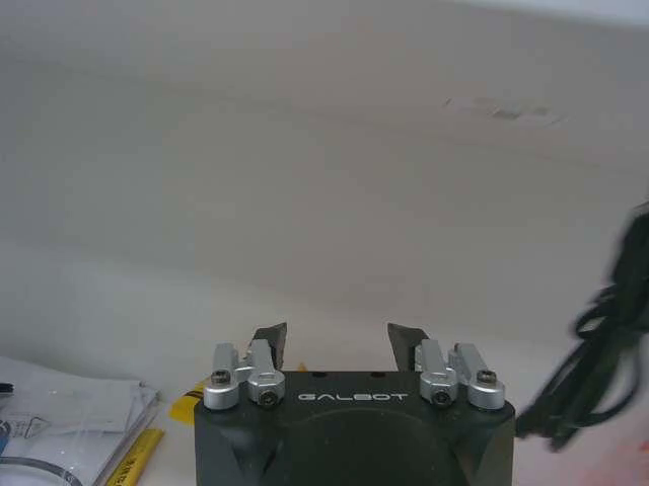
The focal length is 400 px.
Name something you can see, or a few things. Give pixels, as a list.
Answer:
- black cable [598,335]

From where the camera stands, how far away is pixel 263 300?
45.4cm

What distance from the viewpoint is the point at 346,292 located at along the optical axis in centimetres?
44.3

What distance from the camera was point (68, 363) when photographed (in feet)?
1.56

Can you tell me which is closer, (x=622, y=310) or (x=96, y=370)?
(x=622, y=310)

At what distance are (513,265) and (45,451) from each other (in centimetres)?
44.0

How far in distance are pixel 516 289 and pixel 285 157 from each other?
28.3 centimetres

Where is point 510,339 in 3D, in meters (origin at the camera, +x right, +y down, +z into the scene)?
(0.204, 0.101, 0.420)

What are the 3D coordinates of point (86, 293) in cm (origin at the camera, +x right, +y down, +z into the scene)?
(-27.5, 5.7, 46.7)

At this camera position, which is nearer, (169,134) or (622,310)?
(622,310)

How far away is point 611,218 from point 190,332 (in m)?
0.47

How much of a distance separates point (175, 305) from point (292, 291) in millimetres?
139

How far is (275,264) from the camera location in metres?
0.45

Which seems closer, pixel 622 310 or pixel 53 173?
pixel 622 310

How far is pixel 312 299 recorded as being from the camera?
1.467ft

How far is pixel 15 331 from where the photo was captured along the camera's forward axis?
47.8cm

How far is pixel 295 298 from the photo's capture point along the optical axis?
0.45 meters

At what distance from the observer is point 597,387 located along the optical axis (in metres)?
0.17
